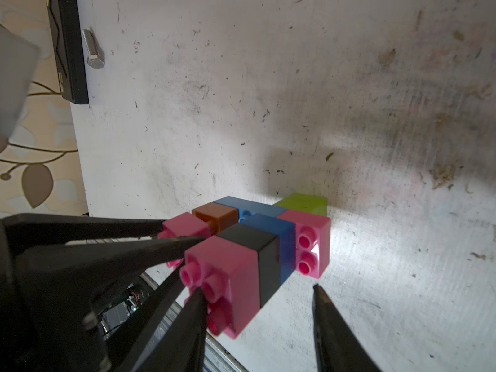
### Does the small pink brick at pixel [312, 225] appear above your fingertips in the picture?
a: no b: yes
b

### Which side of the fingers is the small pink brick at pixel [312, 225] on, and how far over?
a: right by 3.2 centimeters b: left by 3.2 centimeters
a

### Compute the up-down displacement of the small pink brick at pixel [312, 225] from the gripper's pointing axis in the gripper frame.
Up by 0.5 centimeters.

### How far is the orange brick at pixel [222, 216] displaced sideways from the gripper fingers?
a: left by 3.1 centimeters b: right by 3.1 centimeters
a

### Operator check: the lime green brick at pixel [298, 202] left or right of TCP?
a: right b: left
a

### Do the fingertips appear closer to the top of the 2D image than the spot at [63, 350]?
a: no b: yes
b

